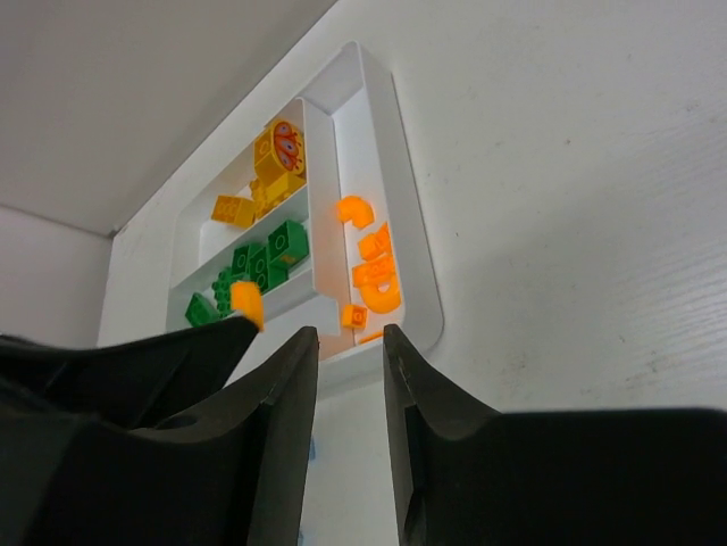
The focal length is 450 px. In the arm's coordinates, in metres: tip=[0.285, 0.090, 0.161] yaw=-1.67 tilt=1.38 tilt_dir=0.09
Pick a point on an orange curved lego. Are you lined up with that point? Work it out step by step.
Orange curved lego: pixel (354, 209)
Spot straight below the gripper: (538, 388)
Error right in the image: about -0.118 m
Error up in the image: about 0.156 m
Image right, in the arm's axes = (cos(yaw), sin(yaw)) = (cos(-1.67), sin(-1.67)) = (-0.099, -0.995)
Image up, in the arm's axes = (-sin(yaw), cos(yaw)) = (0.995, -0.099)
Move = error right * image right + error up * image up = -0.118 * (-0.099, -0.995) + 0.156 * (0.995, -0.099) = (0.167, 0.102) m
Goal = tip + move = (0.285, 0.090) + (0.167, 0.102) = (0.452, 0.192) m
Distance to move = sqrt(0.167^2 + 0.102^2) = 0.196 m
Lined up (within 0.02 m)? 0.196 >= 0.02, so no
